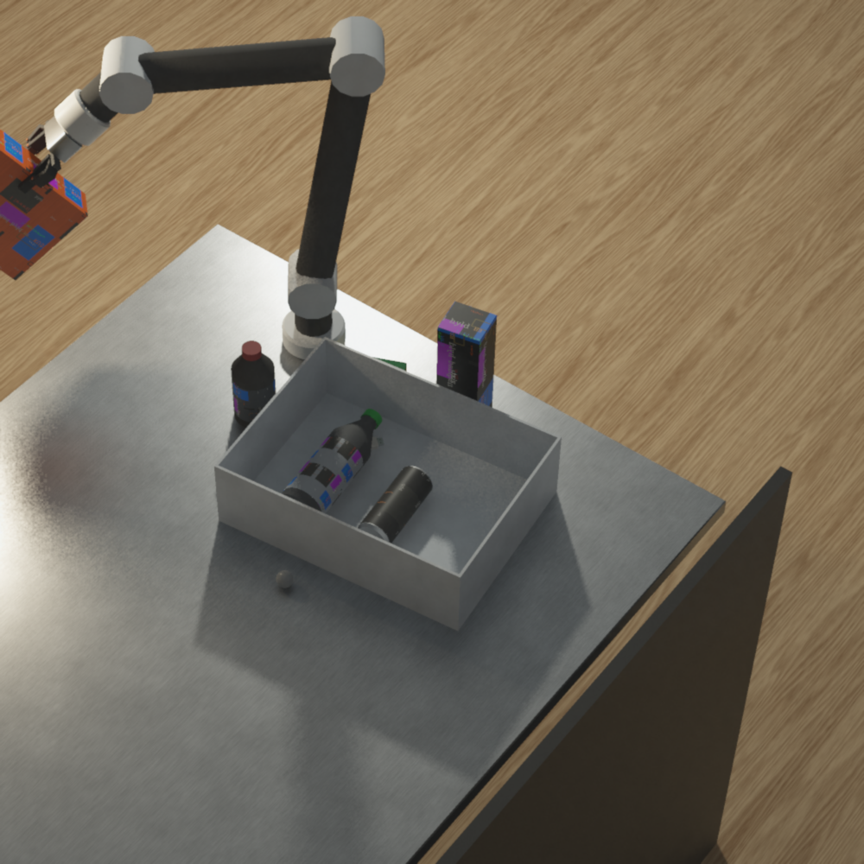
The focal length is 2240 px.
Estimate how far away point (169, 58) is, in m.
3.14
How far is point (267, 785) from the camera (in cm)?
295.5
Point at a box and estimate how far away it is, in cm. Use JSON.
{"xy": [466, 352], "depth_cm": 325.9}
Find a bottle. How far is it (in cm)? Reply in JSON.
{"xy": [251, 382], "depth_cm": 331.0}
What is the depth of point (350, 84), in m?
3.09
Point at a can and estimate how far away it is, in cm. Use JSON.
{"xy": [397, 504], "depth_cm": 321.7}
